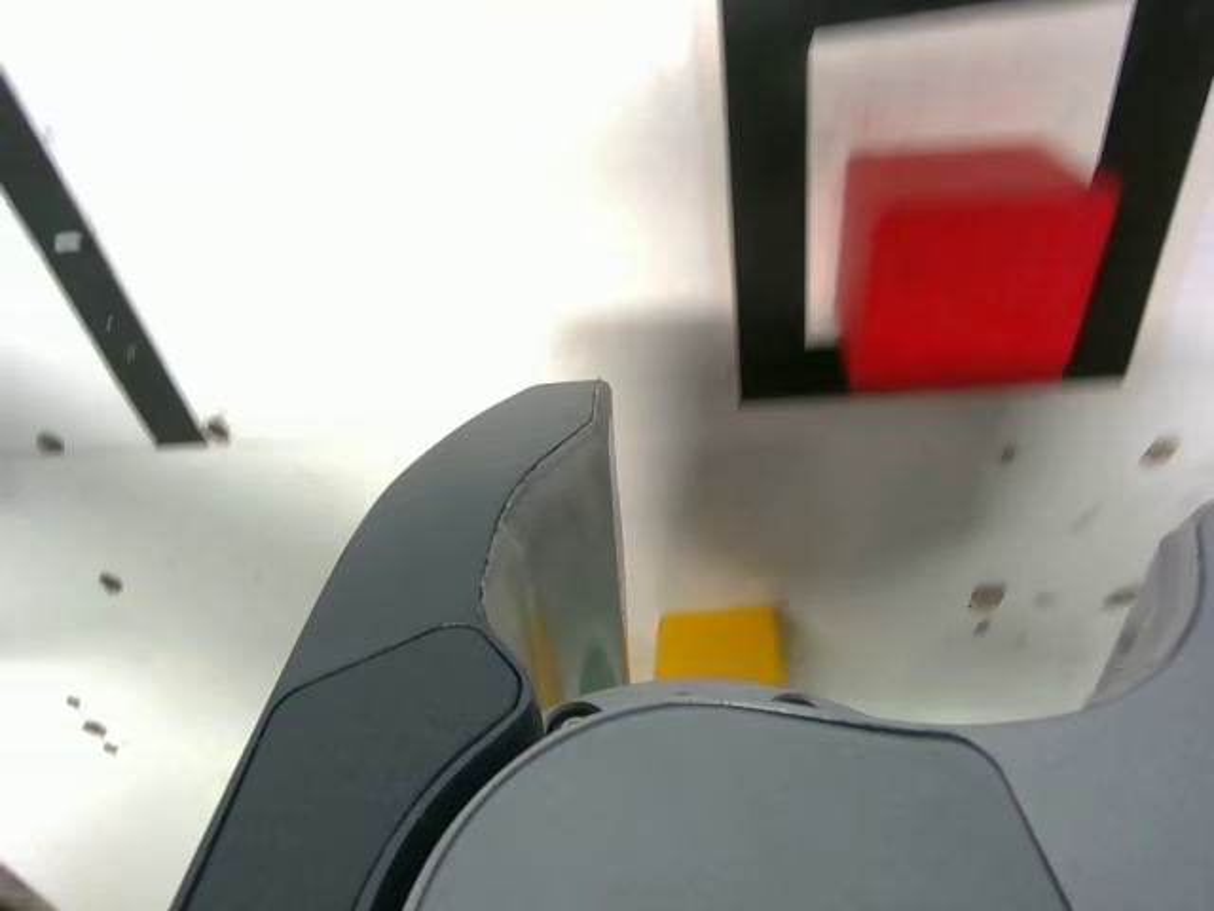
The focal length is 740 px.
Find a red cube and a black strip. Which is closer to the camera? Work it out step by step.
Red cube: at (972, 251), depth ≈ 13.6 cm
Black strip: at (40, 198), depth ≈ 19.5 cm
Comparison: 13.6 < 19.5
Closer: red cube
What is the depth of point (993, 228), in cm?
13.3
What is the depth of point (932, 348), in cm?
14.9
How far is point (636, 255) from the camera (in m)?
0.18
